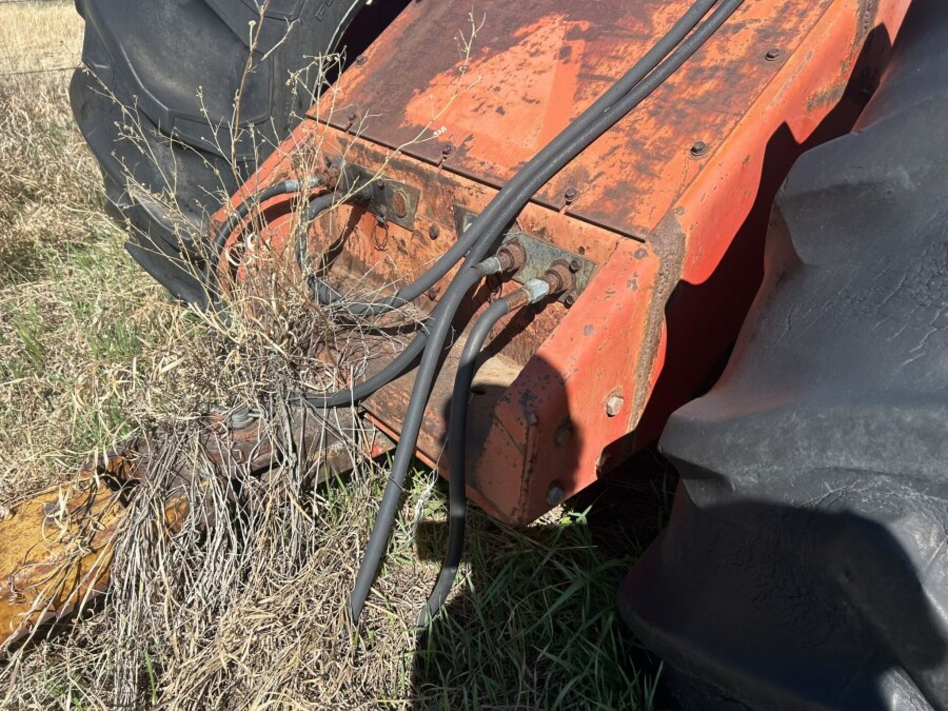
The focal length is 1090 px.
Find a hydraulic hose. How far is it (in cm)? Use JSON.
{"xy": [461, 438], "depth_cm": 146.4}
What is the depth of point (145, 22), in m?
1.90
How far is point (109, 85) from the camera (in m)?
1.98
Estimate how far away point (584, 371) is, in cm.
142.2
